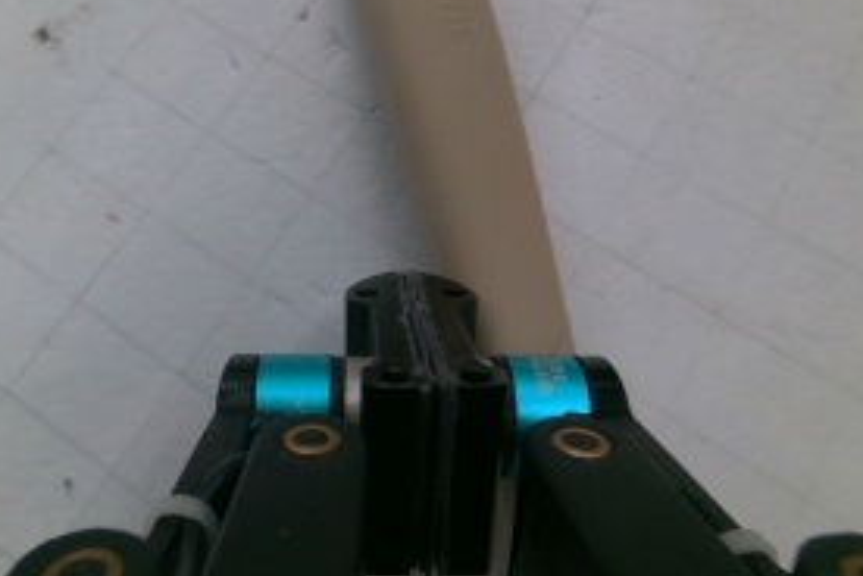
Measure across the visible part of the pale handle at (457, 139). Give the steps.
Actual size ≈ 1.7 cm
Edge pixels: (408, 154), (519, 122)
Size in pixels = sqrt((519 - 408)^2 + (154 - 122)^2) = 116 px
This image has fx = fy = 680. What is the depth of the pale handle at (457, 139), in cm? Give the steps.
Distance from the camera = focal length * actual size / size in pixels = 680 * 1.7 / 116 = 10.0 cm
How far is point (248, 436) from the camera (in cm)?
7.8
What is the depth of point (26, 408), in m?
0.116
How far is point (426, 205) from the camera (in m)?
0.096
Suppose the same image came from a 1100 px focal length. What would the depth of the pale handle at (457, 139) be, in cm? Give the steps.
Distance from the camera = focal length * actual size / size in pixels = 1100 * 1.7 / 116 = 16.1 cm
